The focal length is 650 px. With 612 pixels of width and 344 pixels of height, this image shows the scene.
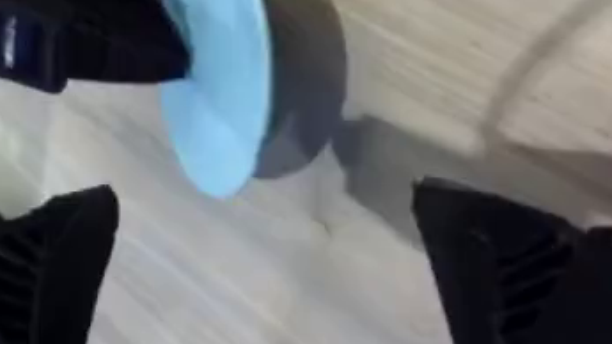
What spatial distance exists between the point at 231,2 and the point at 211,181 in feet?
0.275

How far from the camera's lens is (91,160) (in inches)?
15.67

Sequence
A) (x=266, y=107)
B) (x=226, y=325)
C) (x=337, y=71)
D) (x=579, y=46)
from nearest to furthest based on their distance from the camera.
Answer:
(x=579, y=46)
(x=266, y=107)
(x=337, y=71)
(x=226, y=325)

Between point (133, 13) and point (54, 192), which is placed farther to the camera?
point (54, 192)

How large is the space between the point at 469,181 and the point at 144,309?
23.7 cm

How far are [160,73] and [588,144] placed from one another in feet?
0.598

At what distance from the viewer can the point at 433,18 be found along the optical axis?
248 mm

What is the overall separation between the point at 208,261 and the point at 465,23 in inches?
7.60

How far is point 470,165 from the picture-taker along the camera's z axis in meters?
0.256

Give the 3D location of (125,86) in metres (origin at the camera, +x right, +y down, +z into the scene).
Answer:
(-0.103, -0.049, 0.361)

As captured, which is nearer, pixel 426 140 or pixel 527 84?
pixel 527 84

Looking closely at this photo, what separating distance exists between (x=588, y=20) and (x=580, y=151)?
0.147ft

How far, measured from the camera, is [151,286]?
39.6cm

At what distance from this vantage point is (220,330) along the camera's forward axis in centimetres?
36.8

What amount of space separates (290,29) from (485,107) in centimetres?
9.3

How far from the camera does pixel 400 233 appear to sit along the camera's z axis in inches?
11.10

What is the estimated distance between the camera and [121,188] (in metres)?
0.389

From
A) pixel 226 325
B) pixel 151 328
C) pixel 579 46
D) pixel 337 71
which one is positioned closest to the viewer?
pixel 579 46

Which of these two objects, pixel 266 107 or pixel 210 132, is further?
pixel 210 132

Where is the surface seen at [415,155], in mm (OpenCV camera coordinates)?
(44, -7, 268)

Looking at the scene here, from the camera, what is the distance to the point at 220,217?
0.344m

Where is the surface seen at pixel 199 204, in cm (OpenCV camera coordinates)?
(-5.8, 1.8, 35.1)

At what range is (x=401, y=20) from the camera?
0.255 meters
